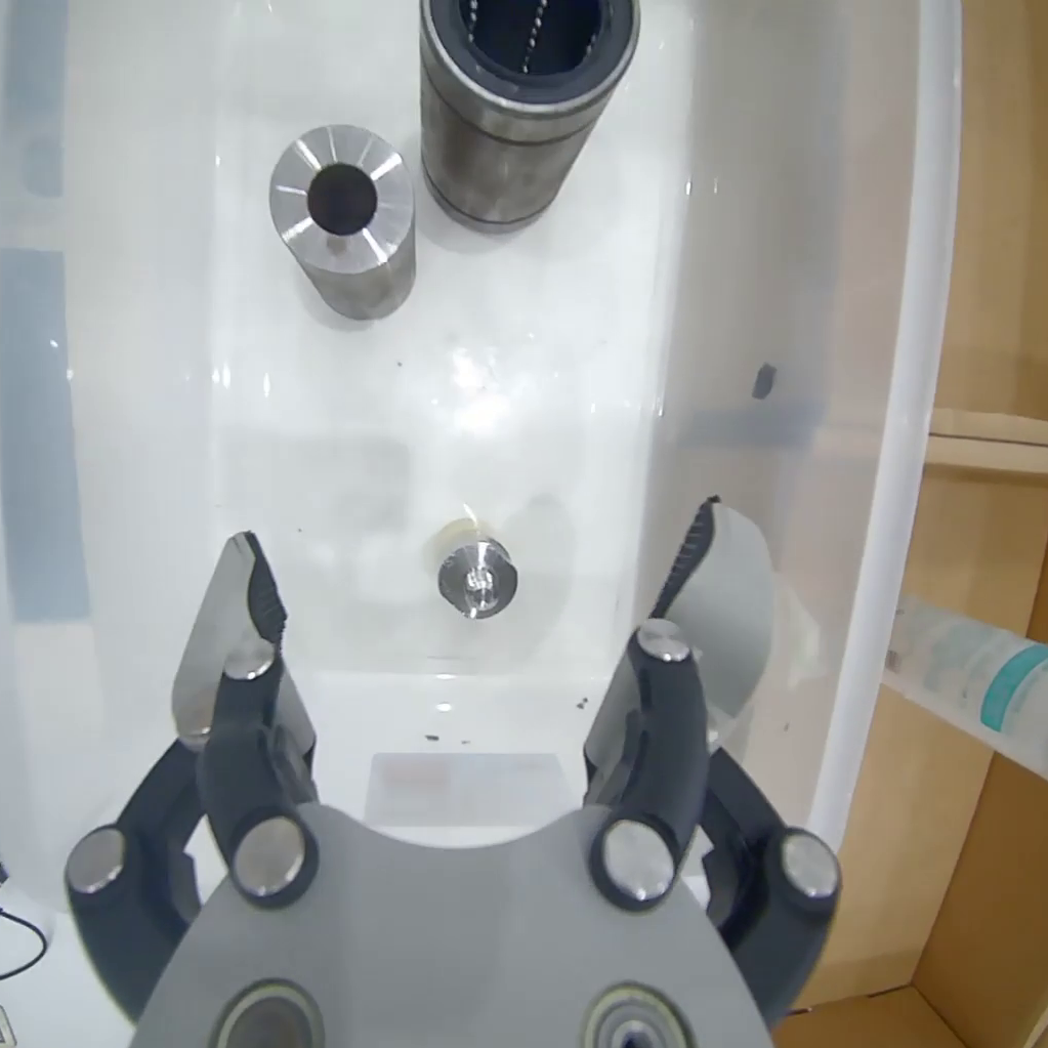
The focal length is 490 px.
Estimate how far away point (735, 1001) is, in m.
0.046
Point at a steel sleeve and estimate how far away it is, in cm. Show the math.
Pixel: (346, 219)
Opposite edges: (273, 224), (413, 220)
Span in the image = √((413 - 273)² + (224 - 220)²) = 140 px
Physical span ≈ 3.7 cm
Distance = focal length × physical span / span in the image = 490 × 3.7 / 140 = 12.9 cm
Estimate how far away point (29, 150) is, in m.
0.089
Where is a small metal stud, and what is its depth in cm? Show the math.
Pixel: (477, 583)
Opposite edges: (453, 607), (505, 549)
Span in the image = √((505 - 453)² + (607 - 549)²) = 78 px
Physical span ≈ 2.4 cm
Distance = focal length × physical span / span in the image = 490 × 2.4 / 78 = 15.1 cm
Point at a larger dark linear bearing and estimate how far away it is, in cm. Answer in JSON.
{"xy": [519, 105], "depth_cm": 10.9}
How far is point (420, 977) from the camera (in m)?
0.048
